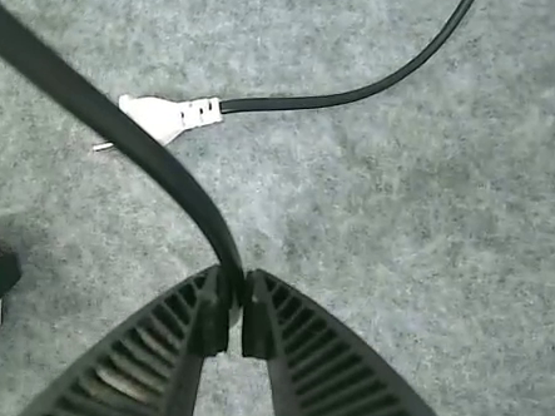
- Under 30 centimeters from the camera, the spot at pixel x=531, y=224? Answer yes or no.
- Yes
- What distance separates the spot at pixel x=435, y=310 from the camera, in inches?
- 8.1 inches
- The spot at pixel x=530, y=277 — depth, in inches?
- 7.9 inches
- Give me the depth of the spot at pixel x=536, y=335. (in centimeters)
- 19.9 centimeters
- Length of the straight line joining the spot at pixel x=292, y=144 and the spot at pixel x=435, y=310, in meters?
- 0.081 meters
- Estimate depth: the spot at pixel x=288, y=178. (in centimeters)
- 21.6 centimeters
